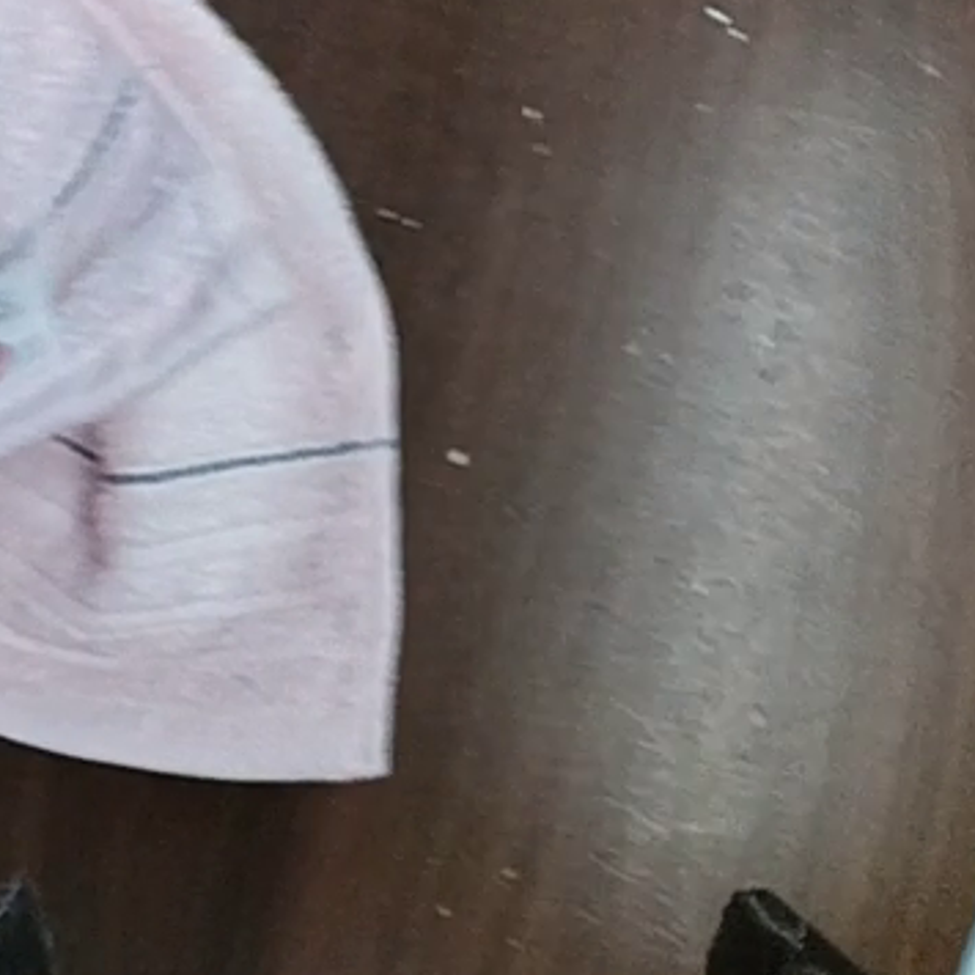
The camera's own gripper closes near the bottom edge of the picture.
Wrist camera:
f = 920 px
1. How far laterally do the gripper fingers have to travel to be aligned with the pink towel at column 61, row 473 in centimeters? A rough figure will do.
Left 6 centimetres
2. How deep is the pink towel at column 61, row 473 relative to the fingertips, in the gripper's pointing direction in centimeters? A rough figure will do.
10 centimetres
